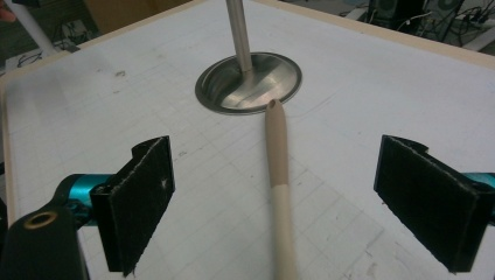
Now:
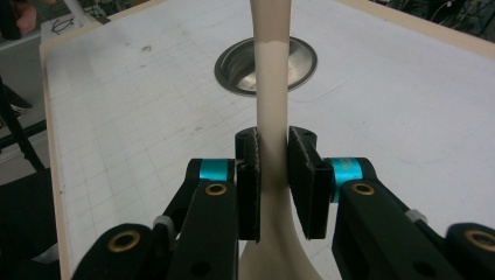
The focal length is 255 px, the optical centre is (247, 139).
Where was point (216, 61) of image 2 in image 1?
[196, 81]
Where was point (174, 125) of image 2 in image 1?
hidden
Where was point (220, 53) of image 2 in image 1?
[199, 73]
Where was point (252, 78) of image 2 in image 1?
[236, 96]
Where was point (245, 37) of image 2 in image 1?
[226, 56]
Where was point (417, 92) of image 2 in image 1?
[407, 98]
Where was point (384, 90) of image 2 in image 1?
[374, 98]
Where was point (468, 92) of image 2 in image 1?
[457, 95]
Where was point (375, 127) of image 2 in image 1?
[372, 137]
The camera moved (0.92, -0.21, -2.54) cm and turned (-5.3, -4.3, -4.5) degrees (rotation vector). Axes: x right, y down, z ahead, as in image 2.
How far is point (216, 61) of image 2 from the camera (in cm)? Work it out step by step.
Match in image 1: (196, 81)
Lens distortion: small
Without the rotation = (196, 81) rotated by (5.3, 4.3, 4.5) degrees = (220, 53)
Shift in y = 53 - 61 = -8 px, too small to triangulate
Estimated depth ≈ 38.7 cm
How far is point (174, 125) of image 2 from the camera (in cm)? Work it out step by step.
Match in image 1: hidden, so can't triangulate
Estimated depth ≈ 31.1 cm
